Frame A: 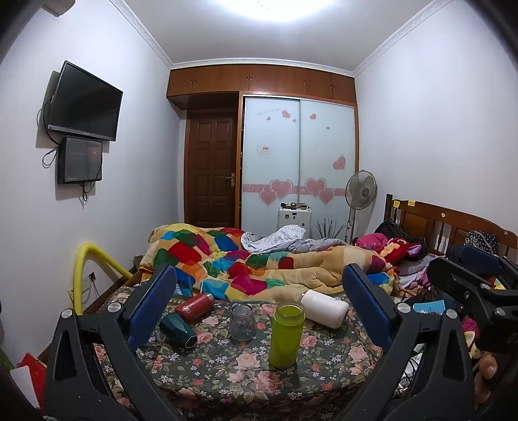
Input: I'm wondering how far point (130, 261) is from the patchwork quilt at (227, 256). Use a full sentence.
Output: The actual distance between the patchwork quilt at (227, 256) and point (130, 261) is close to 1.23 metres.
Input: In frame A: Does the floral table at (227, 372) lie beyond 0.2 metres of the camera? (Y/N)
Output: Y
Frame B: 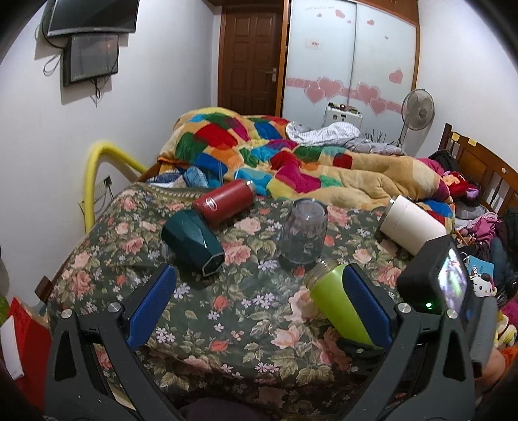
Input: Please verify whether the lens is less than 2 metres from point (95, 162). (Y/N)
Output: Y
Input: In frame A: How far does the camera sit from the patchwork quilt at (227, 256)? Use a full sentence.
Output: The z-distance from the camera to the patchwork quilt at (227, 256) is 1.15 metres.
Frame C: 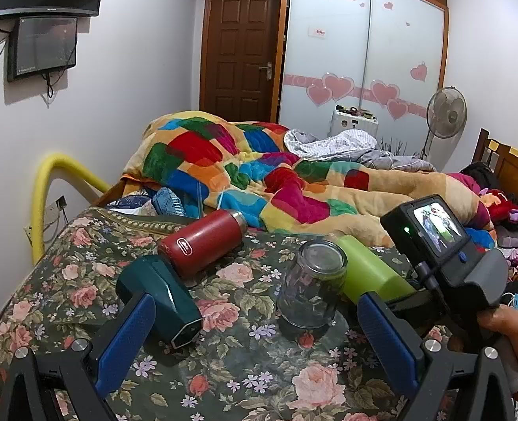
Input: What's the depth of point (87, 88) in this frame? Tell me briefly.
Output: Point (87, 88) sits 1.01 metres from the camera.
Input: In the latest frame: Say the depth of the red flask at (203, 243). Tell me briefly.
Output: The red flask at (203, 243) sits 0.30 metres from the camera.
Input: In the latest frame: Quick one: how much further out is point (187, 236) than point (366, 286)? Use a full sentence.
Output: Along the optical axis, point (187, 236) is offset behind point (366, 286) by 0.05 metres.
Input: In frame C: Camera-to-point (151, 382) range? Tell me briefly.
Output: The range from the camera to point (151, 382) is 0.18 metres.
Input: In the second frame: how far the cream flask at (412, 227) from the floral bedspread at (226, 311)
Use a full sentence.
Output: The estimated distance from the floral bedspread at (226, 311) to the cream flask at (412, 227) is 0.34 metres.
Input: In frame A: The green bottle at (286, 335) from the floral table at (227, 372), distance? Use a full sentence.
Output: The floral table at (227, 372) lies at a distance from the green bottle at (286, 335) of about 0.18 metres.
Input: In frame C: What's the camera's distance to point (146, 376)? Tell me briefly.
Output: Measured from the camera, point (146, 376) is 0.19 metres away.
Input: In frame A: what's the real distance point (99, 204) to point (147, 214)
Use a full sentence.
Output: Measured in 3D, the distance from point (99, 204) to point (147, 214) is 0.86 metres.
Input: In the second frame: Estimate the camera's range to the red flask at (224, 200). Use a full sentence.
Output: The distance from the camera to the red flask at (224, 200) is 0.34 metres.
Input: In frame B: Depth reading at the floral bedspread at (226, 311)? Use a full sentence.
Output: The camera is separated from the floral bedspread at (226, 311) by 0.24 metres.
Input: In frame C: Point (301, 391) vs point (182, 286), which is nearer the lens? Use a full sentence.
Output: Of point (301, 391) and point (182, 286), the one in front from the camera's view is point (301, 391).
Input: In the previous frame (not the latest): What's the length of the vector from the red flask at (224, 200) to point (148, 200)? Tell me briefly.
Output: The red flask at (224, 200) and point (148, 200) are 0.34 metres apart.
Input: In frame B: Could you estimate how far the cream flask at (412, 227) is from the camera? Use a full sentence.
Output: In camera coordinates, the cream flask at (412, 227) has a depth of 0.28 metres.
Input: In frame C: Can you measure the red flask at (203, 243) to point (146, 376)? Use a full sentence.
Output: The direct distance between the red flask at (203, 243) and point (146, 376) works out to 0.18 metres.
